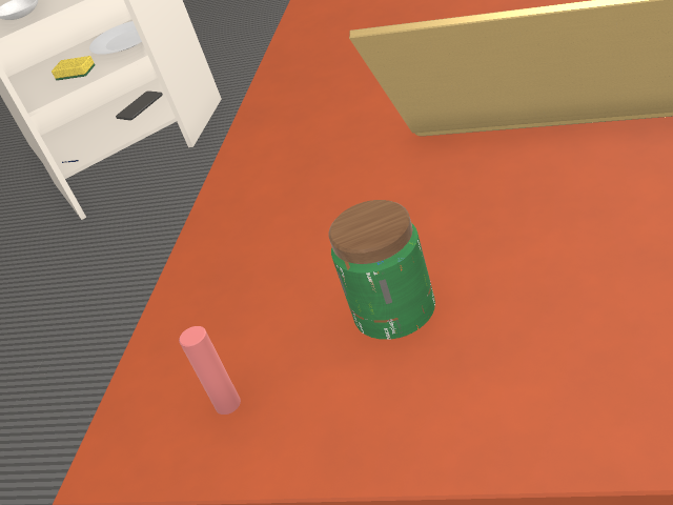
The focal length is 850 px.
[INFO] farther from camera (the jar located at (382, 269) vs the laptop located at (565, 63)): laptop
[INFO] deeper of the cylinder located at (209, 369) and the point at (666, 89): point at (666, 89)
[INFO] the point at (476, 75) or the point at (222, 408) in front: point at (222, 408)
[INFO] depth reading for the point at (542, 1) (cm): 112.9
